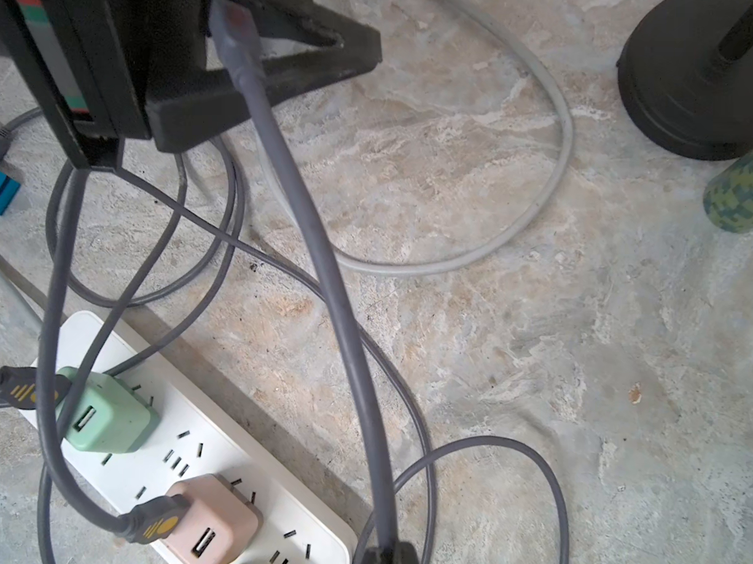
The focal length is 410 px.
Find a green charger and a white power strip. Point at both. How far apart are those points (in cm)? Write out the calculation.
Green charger: at (113, 423), depth: about 21.6 cm
White power strip: at (302, 543), depth: about 23.4 cm
Difference in the image plane: about 11.7 cm
Depth difference = 23.4 - 21.6 = 1.8 cm
Total distance = sqrt(difference in the image plane^2 + depth difference^2) = sqrt(11.7^2 + 1.8^2) = 11.8 cm
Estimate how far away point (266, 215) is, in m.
0.301
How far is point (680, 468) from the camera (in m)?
0.251
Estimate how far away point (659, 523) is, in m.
0.247
